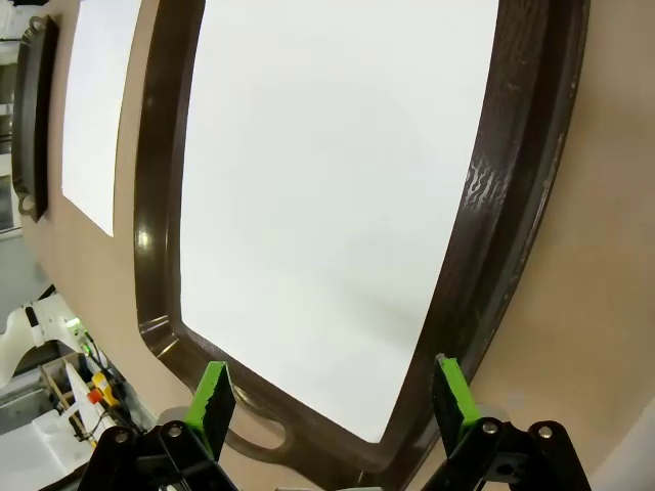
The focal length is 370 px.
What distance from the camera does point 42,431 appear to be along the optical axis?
2.970ft

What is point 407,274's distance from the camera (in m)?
0.204

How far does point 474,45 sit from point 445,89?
2.8cm

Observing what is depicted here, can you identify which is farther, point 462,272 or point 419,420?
point 419,420

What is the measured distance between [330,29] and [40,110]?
591 millimetres

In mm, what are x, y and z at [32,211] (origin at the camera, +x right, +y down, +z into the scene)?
(-607, -98, 579)

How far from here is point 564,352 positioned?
0.530 ft

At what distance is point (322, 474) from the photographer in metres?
0.259

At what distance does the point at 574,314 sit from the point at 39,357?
180.41 inches

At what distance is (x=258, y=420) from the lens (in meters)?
0.315

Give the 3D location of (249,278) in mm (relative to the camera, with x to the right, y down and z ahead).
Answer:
(-60, 15, 275)

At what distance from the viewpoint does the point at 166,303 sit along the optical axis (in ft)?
1.133

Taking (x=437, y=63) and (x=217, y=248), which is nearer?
(x=437, y=63)

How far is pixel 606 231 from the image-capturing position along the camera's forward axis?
140 mm

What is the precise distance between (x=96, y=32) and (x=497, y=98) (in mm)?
486

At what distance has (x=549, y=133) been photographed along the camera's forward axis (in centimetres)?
14.2

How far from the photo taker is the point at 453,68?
161mm

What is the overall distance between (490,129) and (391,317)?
4.70 inches

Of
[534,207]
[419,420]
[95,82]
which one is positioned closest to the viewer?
[534,207]

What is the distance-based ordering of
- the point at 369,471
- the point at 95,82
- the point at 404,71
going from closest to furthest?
the point at 404,71 → the point at 369,471 → the point at 95,82

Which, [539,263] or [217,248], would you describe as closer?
[539,263]

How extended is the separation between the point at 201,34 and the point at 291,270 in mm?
201

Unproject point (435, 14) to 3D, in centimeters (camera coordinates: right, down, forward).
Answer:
(5.5, -12.6, 15.7)
